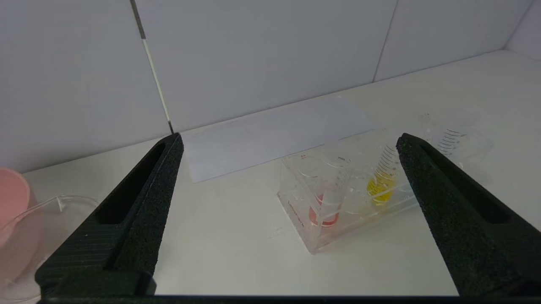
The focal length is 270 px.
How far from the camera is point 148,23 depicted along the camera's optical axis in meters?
0.323

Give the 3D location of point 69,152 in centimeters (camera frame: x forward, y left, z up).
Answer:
(38.3, 28.0, -0.4)

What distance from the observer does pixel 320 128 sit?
1.454 ft

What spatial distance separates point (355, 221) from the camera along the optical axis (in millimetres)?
326

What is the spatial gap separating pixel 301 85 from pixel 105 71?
0.300 meters

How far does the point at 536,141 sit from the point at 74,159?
27.99 inches

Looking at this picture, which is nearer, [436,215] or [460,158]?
[436,215]

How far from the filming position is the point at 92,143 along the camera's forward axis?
39.0cm

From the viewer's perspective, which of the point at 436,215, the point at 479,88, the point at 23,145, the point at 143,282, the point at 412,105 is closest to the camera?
the point at 143,282

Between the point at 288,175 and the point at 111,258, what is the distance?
0.293 m

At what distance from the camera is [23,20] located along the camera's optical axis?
273 mm

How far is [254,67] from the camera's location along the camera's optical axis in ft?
1.382

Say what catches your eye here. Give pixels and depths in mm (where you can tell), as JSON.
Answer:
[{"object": "red tube", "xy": [327, 202]}, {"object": "beaker", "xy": [50, 210]}, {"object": "yellow tube", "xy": [382, 177], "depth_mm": 286}, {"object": "pink bowl", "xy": [11, 199]}]

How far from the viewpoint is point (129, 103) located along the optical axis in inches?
14.79

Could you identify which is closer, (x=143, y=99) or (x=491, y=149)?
(x=143, y=99)

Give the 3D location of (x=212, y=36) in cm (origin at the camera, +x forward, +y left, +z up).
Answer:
(36.5, 7.4, 15.2)

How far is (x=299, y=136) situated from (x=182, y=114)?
18.6 centimetres

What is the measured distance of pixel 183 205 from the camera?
342 mm
